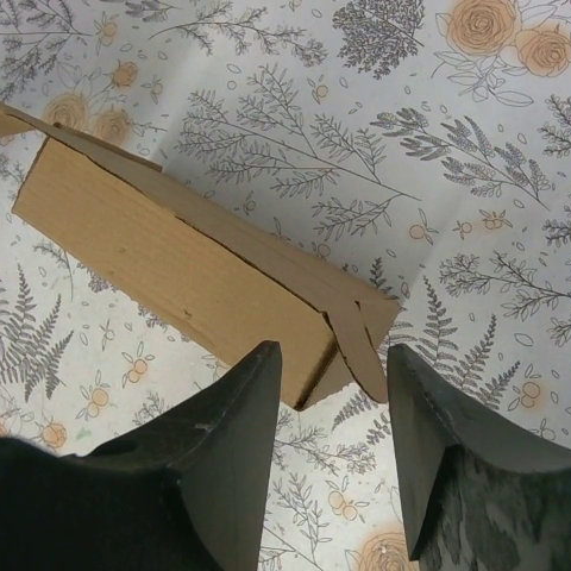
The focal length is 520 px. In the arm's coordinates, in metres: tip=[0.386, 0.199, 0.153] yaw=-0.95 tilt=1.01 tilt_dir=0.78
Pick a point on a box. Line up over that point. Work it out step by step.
Box: at (227, 282)
Where the gripper would land: (401, 352)
Gap right in the picture ≈ -0.061 m
Gap up in the picture ≈ 0.030 m
Picture right, in the arm's axes = (cos(yaw), sin(yaw)) = (cos(-0.95), sin(-0.95)) = (0.582, -0.813)
Picture up, in the arm's axes = (-sin(yaw), cos(yaw)) = (0.813, 0.582)
Move = gap right * picture right + gap up * picture up = -0.061 * (0.582, -0.813) + 0.030 * (0.813, 0.582) = (-0.011, 0.067) m
Goal = tip + move = (0.386, 0.199) + (-0.011, 0.067) = (0.375, 0.266) m
Length of the move = sqrt((-0.011)^2 + 0.067^2) = 0.068 m
Lined up already (within 0.02 m)? 0.068 >= 0.02, so no
